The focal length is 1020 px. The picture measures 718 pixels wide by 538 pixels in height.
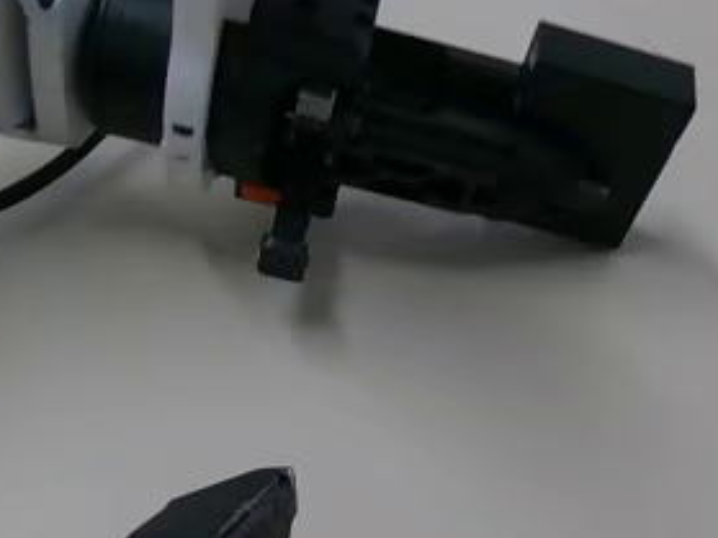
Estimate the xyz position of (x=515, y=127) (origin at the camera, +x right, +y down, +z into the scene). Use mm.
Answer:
(42, -37, 275)

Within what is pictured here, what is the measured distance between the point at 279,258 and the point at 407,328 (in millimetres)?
39

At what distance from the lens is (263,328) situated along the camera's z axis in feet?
0.90

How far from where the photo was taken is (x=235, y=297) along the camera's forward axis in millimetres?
284

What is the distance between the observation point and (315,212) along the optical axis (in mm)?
279

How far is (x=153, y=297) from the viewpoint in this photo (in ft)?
0.93

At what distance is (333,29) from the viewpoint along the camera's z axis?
0.837 ft

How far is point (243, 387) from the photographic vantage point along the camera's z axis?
259 millimetres

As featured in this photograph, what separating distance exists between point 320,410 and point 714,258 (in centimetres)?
13.2

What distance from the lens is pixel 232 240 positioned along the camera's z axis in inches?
11.84

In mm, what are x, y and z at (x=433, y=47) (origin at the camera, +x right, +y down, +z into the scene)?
(20, -57, 275)

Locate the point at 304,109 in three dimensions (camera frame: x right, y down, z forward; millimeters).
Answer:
(-13, -38, 258)

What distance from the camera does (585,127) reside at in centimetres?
27.4

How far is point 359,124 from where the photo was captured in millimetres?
267
